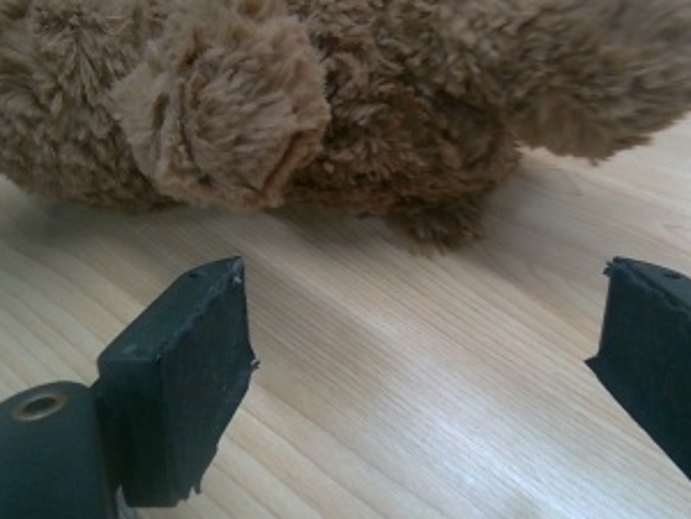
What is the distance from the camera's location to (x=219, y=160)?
15.3 centimetres

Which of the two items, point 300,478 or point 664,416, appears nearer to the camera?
point 664,416

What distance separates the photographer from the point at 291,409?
0.599 ft

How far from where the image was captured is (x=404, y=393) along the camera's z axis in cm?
17.9

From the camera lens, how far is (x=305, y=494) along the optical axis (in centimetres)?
16.3

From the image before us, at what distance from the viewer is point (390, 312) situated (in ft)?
0.662

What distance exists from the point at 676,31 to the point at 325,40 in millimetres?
109

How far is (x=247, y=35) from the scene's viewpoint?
0.148 metres

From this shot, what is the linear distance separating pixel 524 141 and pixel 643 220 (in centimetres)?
7.4

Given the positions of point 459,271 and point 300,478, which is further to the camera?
point 459,271

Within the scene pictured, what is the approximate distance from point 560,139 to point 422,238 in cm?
7.5

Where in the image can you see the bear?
[330, 86]

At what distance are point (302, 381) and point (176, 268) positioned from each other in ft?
0.293

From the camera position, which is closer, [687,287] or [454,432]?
[687,287]

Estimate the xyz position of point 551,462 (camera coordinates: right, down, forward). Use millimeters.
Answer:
(66, 64, 154)

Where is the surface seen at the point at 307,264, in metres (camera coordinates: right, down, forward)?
(-0.017, 0.002, 0.227)

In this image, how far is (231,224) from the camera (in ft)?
0.824

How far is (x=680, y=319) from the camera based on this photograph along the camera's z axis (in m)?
0.074
